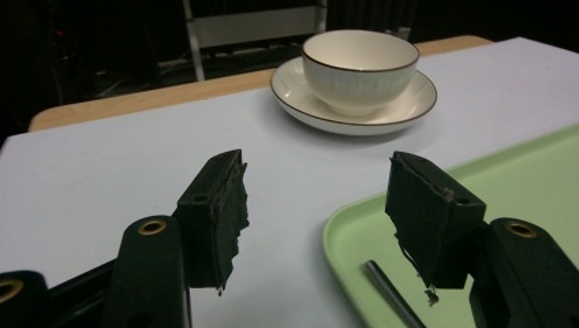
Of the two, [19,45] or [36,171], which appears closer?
[36,171]

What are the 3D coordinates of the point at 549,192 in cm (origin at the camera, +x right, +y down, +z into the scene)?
(21.1, 2.3, 23.7)

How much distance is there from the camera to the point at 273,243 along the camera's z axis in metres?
0.201

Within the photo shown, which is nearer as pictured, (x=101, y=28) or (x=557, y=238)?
(x=557, y=238)

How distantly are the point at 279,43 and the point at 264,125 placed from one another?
6.857 feet

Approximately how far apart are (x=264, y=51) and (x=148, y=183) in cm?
212.9

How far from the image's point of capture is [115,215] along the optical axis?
221 mm

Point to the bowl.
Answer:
[359, 67]

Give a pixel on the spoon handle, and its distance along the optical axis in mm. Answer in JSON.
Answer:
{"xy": [389, 293], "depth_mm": 166}

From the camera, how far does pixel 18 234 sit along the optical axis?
207 mm

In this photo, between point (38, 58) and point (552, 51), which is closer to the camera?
point (552, 51)

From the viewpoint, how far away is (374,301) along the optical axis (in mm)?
164

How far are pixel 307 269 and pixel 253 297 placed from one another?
3.7 centimetres

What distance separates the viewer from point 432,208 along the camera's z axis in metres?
0.079

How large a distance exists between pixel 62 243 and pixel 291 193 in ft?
0.543

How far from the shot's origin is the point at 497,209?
22.0 centimetres

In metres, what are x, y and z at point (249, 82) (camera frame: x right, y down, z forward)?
(-0.058, -0.120, 0.441)

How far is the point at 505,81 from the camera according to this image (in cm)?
40.7

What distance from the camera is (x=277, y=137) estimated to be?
29.8 centimetres
